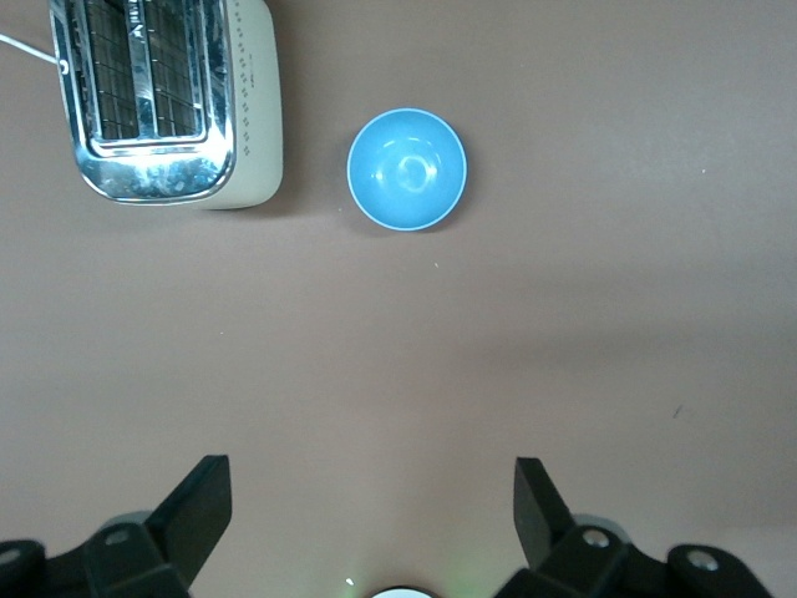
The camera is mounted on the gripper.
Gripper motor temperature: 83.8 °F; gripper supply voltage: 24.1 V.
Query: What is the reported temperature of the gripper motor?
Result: The reported gripper motor temperature is 83.8 °F.
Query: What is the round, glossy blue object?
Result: The round, glossy blue object is a bowl.
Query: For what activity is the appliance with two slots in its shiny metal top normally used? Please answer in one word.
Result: Toasting
Query: For a straight-on approach to the cream toaster at x=168, y=100, what lateral and vertical repositioning does the gripper need first? In cm, please. A rough figure will do. Don't use digits.
Result: Twenty centimetres to the left, twenty-two centimetres up.
Query: how far is the cream toaster at x=168, y=100 in front of gripper along the direction its pointing
In cm, please. A rough figure will do. Don't use digits.
Result: Twenty-nine centimetres.
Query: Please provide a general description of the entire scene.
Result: The photograph shows a plain, greyish-brown surface with a cream and chrome toaster at the upper left and an empty blue bowl to its right. Two black gripper fingers extend into view from the lower corners, and part of a white, rounded object is visible at the bottom edge.
